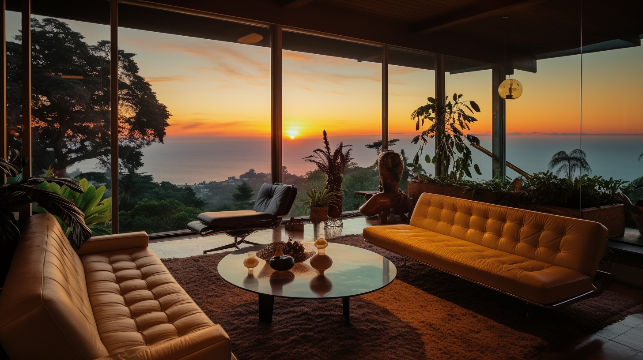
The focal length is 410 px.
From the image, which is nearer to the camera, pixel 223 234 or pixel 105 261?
pixel 105 261

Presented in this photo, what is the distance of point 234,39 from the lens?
595cm

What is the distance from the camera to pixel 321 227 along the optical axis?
20.4 feet

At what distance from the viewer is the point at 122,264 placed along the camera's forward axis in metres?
2.87

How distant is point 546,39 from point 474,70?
6.52 ft

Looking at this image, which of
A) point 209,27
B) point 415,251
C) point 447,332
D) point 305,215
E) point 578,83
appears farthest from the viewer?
point 305,215

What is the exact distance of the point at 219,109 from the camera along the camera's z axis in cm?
594

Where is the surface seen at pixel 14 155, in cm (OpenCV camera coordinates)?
(-245, -20, 328)

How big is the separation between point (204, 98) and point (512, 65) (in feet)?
14.4

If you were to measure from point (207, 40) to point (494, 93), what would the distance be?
14.3ft

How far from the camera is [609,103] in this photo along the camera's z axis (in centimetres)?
410

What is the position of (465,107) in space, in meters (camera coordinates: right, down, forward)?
(2.51, -1.26, 7.18)

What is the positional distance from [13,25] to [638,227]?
6753mm

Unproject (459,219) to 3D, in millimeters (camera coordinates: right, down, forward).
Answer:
(1305, 379, 3893)

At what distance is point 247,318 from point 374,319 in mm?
900

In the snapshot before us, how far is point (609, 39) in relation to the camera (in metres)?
4.12

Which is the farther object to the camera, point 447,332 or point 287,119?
point 287,119

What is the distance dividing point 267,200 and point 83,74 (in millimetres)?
2639

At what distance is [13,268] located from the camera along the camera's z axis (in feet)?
5.33

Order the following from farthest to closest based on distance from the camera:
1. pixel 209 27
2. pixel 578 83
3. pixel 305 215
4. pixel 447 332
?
pixel 305 215
pixel 209 27
pixel 578 83
pixel 447 332

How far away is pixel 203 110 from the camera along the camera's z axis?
5.80 metres

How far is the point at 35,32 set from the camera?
4.61 metres

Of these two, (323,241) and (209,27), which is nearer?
(323,241)
